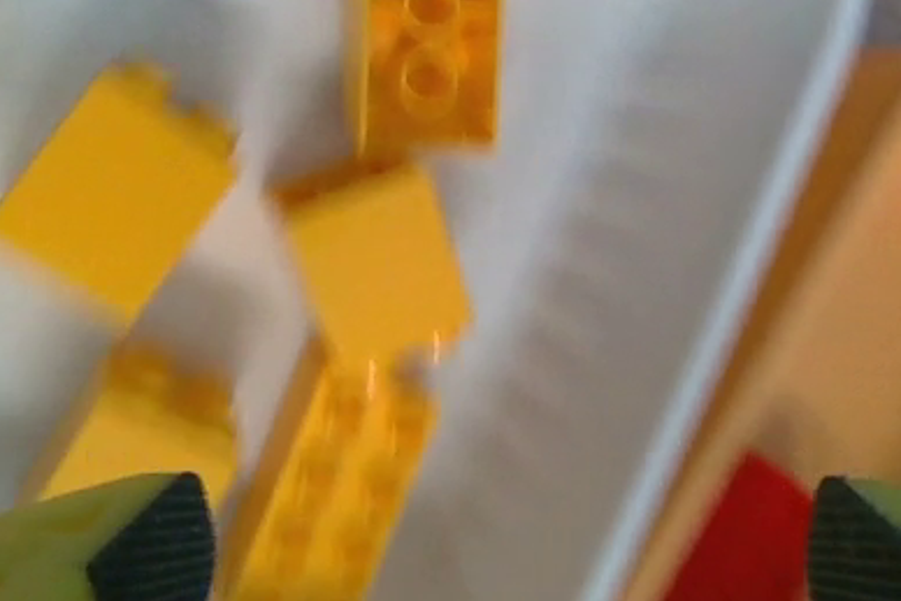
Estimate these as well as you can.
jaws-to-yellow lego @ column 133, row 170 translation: left 0.070 meters, up 0.000 meters, forward 0.082 meters
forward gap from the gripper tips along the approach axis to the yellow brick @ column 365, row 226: 0.095 meters
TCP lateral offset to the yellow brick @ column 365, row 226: left 0.030 meters
